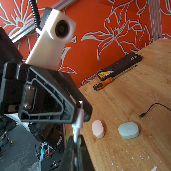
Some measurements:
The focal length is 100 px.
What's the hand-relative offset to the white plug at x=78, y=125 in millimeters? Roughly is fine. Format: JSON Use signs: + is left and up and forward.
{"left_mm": -1, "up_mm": 14, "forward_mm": 5}
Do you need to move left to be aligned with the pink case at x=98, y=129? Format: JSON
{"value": false}
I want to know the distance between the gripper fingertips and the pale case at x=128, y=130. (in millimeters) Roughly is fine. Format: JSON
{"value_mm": 293}
